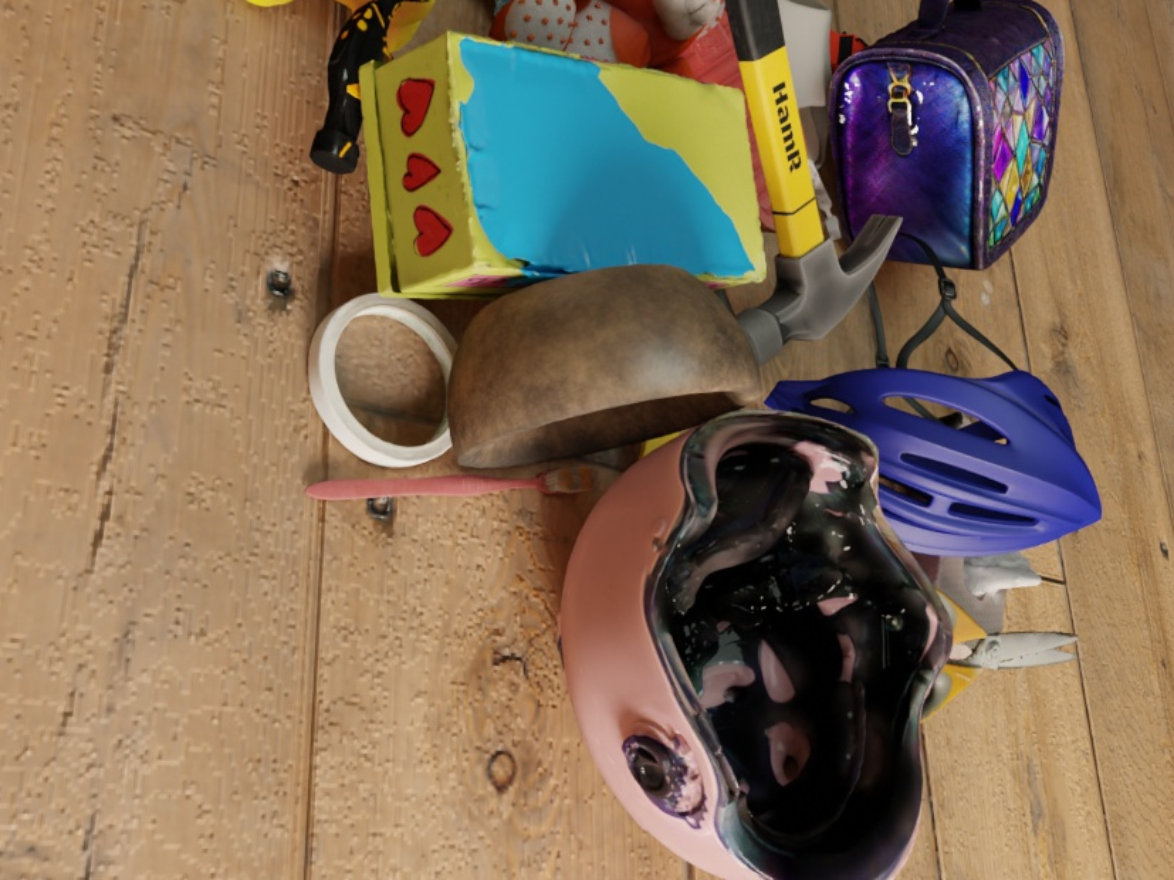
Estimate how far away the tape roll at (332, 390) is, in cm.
68.0
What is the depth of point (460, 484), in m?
0.685
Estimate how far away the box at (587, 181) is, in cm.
69.5
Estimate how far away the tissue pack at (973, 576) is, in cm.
100.2
